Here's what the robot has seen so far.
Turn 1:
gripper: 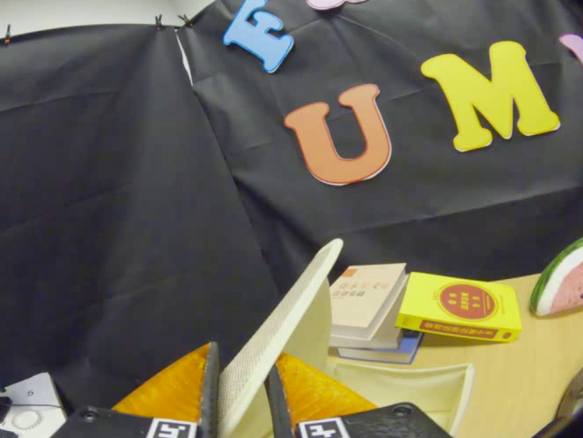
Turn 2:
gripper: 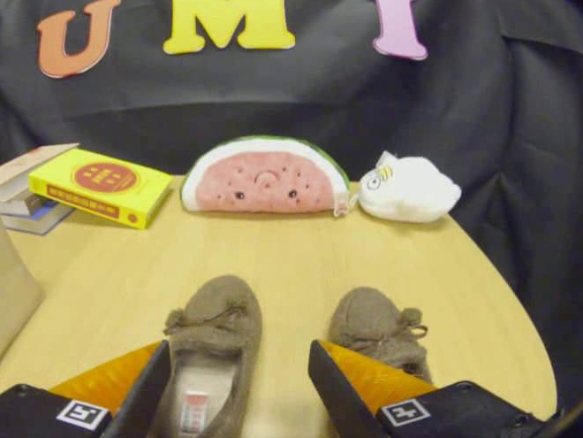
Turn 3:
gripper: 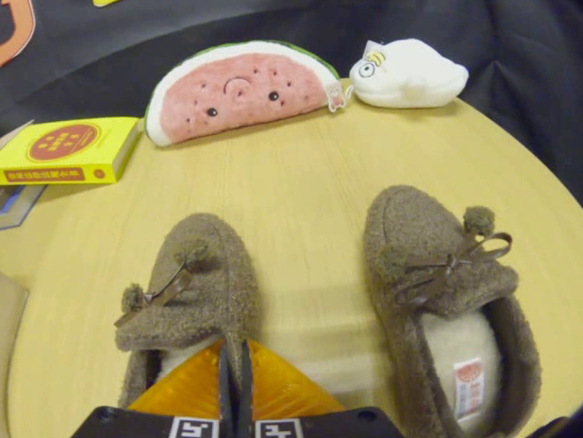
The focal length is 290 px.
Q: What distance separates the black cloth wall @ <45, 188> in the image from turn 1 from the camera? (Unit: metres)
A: about 0.584 m
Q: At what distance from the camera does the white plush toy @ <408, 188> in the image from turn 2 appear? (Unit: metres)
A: about 0.471 m
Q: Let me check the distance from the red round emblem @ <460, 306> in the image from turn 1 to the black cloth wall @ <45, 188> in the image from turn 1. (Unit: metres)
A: about 1.090 m
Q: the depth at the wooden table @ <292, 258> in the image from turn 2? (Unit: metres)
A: about 0.409 m
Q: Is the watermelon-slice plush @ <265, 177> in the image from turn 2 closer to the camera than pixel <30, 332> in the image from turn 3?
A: no
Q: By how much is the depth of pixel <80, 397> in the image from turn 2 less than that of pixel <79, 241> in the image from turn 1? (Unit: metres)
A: 0.592 m
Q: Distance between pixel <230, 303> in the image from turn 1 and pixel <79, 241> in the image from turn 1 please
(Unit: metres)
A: about 0.568 m
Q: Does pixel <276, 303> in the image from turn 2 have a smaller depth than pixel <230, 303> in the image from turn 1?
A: yes
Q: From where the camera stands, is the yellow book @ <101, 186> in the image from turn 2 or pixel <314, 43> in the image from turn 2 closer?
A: the yellow book @ <101, 186> in the image from turn 2
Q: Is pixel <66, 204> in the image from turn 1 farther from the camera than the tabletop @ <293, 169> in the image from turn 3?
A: yes
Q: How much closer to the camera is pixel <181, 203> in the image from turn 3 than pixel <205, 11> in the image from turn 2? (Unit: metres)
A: 0.222 m
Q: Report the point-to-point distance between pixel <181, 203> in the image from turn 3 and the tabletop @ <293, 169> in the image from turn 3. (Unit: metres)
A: about 0.137 m
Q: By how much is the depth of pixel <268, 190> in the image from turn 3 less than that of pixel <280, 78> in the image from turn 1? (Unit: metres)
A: 0.555 m
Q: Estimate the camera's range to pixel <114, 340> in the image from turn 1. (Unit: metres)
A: about 0.680 m
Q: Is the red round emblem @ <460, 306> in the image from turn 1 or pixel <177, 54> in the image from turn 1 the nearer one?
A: the red round emblem @ <460, 306> in the image from turn 1
